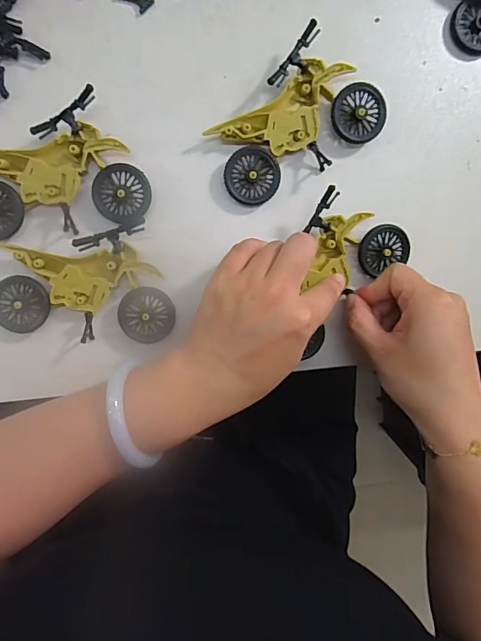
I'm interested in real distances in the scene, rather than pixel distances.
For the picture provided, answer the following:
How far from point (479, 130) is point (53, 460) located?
0.359 metres

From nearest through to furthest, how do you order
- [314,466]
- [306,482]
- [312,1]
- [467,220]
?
[312,1] → [467,220] → [306,482] → [314,466]

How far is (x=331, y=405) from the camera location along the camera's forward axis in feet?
1.717

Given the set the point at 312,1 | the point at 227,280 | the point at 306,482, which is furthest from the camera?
the point at 306,482

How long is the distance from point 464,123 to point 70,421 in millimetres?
334

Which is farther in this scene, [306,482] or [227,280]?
[306,482]

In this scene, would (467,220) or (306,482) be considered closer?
(467,220)

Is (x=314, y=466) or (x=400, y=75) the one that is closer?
(x=400, y=75)

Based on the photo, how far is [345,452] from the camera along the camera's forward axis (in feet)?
1.790

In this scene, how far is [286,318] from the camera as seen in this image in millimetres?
240

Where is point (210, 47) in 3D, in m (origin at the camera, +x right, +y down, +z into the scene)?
(-0.020, -0.184, 0.282)

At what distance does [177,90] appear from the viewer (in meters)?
0.285

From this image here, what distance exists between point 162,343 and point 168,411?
6.0cm

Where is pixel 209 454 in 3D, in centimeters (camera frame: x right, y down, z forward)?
(-2.4, 10.1, 33.3)

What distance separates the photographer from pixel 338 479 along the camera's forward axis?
51.1 centimetres

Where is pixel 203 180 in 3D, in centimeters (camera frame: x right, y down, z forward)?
(-2.6, -9.7, 29.4)

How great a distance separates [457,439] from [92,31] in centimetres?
34.4

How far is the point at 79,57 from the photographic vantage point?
0.903 ft

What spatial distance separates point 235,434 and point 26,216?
0.830 ft

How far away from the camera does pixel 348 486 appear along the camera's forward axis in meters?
0.525

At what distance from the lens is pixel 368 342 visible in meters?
0.278

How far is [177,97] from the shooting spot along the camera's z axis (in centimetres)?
28.6
